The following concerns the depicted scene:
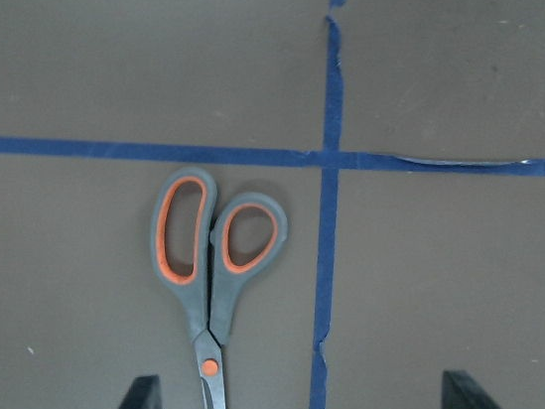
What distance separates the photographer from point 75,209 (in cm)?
27.4

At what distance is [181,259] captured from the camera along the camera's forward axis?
0.900ft

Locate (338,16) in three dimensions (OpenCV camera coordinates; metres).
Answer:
(0.036, -0.103, 0.257)

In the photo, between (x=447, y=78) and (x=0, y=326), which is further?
(x=0, y=326)

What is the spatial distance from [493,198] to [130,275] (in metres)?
0.217

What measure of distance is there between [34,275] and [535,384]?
0.309m

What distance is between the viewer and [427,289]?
0.270 m

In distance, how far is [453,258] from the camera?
0.267 metres

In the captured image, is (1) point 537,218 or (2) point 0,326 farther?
(2) point 0,326

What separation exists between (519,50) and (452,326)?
159 mm

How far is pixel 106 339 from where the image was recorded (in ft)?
0.923

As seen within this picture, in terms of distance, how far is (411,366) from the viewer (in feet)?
0.899

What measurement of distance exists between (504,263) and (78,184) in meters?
0.253

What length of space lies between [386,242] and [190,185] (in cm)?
11.9

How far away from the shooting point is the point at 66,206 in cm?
27.4

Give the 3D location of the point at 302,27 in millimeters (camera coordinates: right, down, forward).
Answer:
(16, -98, 259)

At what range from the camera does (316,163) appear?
0.869 feet

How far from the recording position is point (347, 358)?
0.275m

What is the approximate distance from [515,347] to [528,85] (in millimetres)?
150

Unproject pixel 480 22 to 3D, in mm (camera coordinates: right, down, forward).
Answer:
(113, -99, 254)
